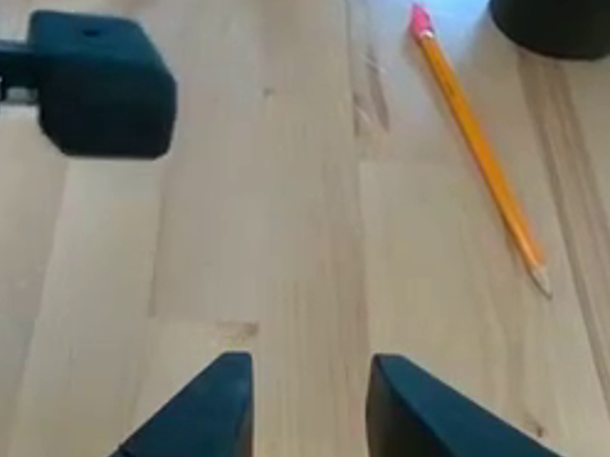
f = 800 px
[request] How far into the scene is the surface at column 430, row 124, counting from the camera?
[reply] 42.4 cm
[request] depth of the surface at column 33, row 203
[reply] 36.8 cm
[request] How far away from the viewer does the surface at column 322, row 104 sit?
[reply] 42.6 cm
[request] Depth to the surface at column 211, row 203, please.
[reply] 37.8 cm
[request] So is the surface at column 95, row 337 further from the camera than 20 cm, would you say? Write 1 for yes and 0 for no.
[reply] 1
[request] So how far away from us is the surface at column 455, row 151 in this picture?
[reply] 41.3 cm
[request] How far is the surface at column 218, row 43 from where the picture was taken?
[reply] 45.2 cm
